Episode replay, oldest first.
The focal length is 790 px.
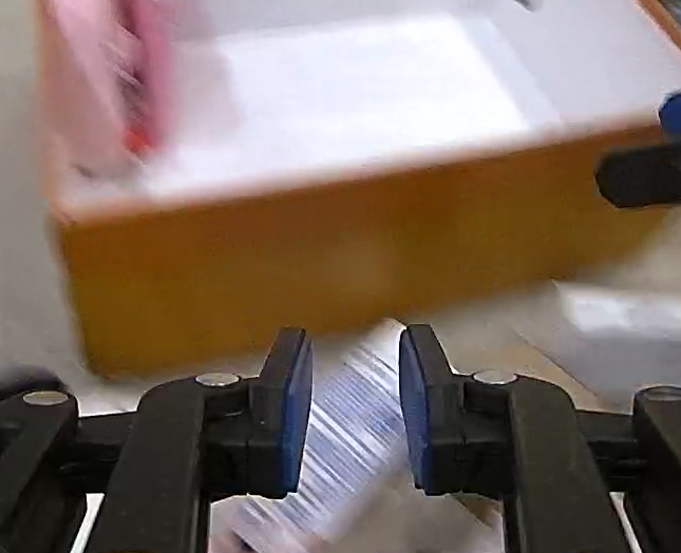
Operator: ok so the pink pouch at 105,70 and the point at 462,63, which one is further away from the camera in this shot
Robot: point at 462,63
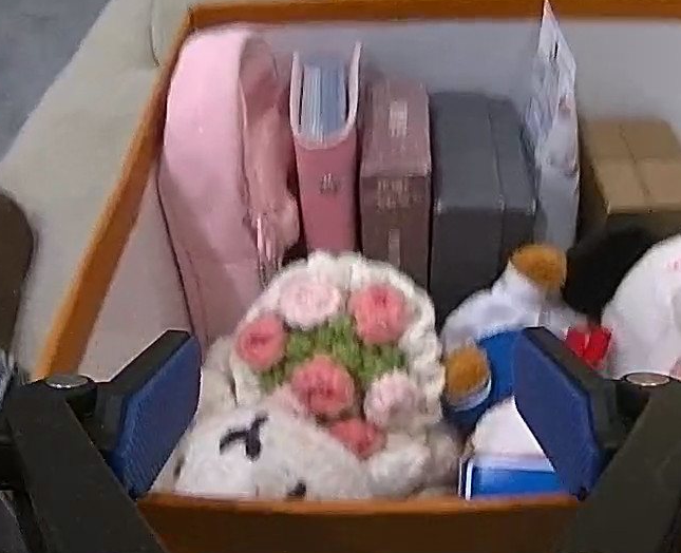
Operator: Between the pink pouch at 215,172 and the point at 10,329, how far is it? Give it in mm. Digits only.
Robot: 154
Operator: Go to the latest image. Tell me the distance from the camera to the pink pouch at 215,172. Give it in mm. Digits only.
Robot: 247
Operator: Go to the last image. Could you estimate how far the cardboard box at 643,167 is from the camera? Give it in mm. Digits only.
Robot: 288
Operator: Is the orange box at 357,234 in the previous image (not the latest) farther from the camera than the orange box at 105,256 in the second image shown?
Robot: Yes.
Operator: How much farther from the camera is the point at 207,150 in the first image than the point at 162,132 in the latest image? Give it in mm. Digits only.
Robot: 148
